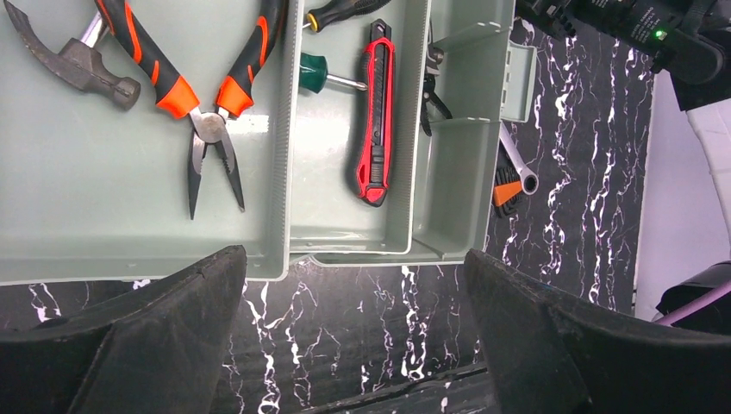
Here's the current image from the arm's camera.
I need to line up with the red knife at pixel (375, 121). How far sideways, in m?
Right by 0.017m
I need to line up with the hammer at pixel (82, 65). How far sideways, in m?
Left by 0.143m
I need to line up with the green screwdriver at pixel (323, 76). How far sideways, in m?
Left by 0.025m
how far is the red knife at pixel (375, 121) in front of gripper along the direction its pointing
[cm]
Approx. 18.8cm
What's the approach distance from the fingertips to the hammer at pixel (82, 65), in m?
Approx. 0.100m
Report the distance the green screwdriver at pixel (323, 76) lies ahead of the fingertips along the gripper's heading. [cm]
Approx. 18.4cm
